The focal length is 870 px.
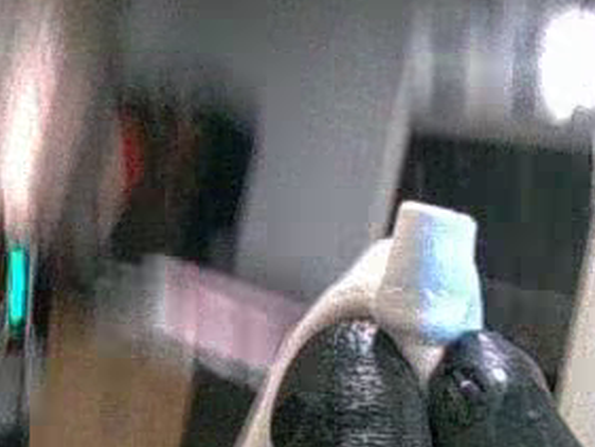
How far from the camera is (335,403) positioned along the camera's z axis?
0.241ft

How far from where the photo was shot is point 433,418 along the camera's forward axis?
0.08m

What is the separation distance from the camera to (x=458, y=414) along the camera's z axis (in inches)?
2.93

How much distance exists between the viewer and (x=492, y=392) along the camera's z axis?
74 millimetres

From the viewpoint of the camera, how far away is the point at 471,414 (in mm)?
73

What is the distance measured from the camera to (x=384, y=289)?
91mm
